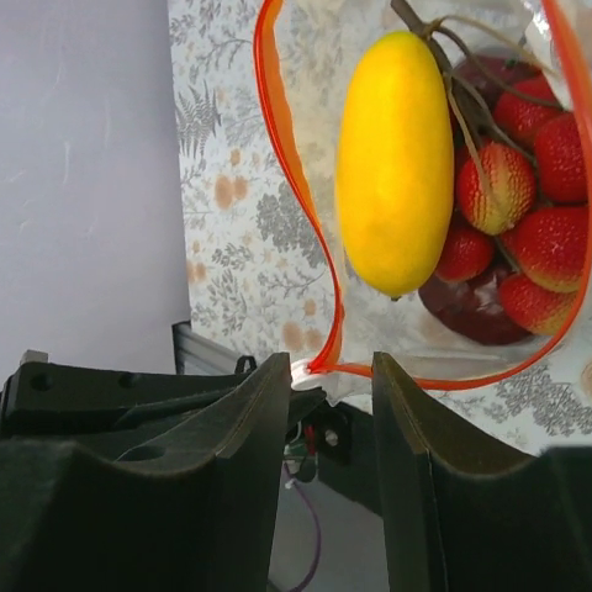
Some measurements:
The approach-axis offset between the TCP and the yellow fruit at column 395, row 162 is 3.7 inches.
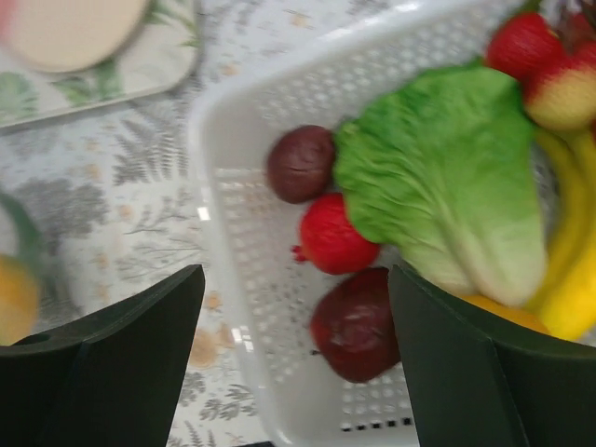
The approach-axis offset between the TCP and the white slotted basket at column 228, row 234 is 3.1 inches.
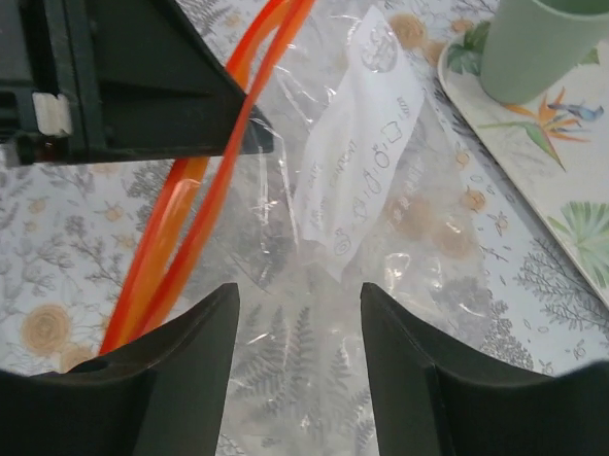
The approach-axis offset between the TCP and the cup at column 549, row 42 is 7.5 inches.
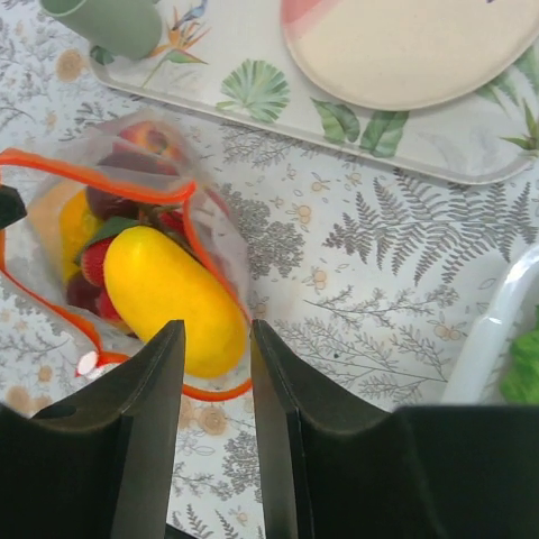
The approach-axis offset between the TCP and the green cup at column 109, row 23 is 13.8 inches.
